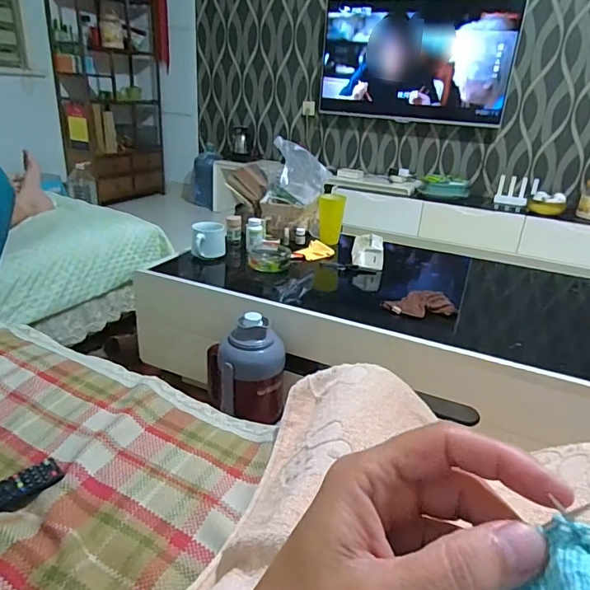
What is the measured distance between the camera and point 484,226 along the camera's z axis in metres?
2.599

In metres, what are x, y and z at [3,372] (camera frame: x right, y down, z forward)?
(-0.476, 0.126, 0.771)

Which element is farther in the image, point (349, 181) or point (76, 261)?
point (349, 181)

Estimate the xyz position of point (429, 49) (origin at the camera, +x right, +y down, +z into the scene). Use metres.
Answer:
(0.714, -1.303, 2.500)

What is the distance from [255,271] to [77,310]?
0.547m

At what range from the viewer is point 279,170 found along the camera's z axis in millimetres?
1630

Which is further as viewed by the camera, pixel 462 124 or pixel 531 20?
pixel 462 124

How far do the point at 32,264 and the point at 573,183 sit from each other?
2554 mm

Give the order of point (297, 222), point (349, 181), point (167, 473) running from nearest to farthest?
point (167, 473)
point (297, 222)
point (349, 181)

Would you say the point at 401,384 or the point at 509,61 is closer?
the point at 401,384

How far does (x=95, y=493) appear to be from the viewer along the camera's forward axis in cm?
56.6

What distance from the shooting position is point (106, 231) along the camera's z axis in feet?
4.951

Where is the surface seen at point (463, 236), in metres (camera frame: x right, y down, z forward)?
(0.953, -0.333, 2.667)

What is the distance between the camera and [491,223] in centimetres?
257.5

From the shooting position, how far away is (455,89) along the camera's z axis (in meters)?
2.543

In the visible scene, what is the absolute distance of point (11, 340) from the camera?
0.857m

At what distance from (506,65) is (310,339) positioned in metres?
2.073

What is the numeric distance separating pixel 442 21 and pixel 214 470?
8.493 ft

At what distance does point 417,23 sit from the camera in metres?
2.497

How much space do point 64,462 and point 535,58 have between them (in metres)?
2.711

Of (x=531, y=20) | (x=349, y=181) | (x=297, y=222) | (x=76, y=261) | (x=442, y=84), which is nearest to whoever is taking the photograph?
(x=76, y=261)

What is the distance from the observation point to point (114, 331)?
1560mm

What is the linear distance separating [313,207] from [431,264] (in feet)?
4.724
